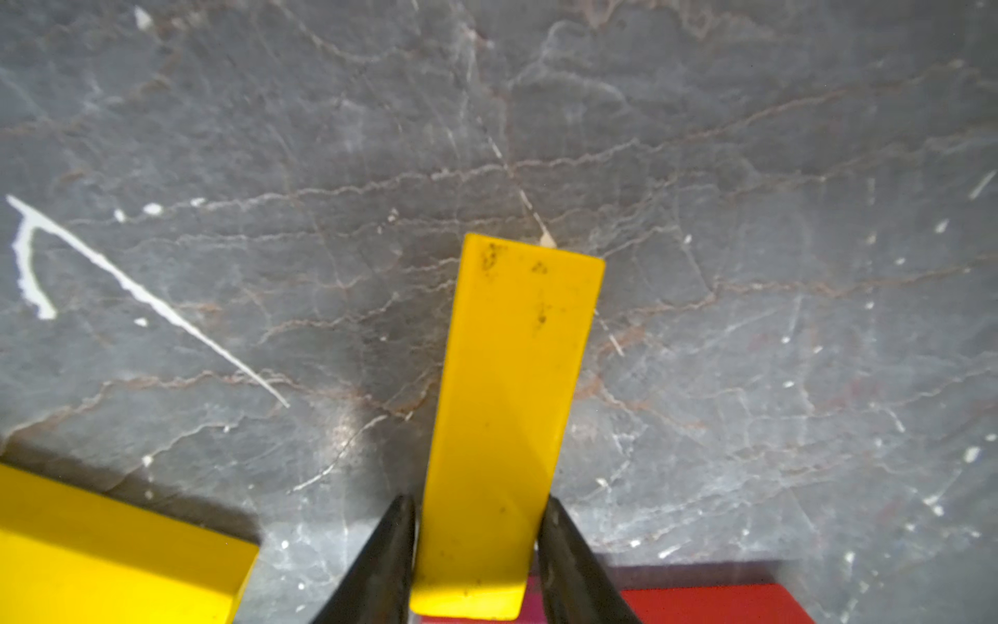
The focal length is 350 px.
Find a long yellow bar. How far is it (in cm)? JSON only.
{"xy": [524, 297], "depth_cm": 7.0}
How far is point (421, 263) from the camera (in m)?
0.08
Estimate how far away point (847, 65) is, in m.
0.08
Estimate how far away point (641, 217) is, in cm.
8.5
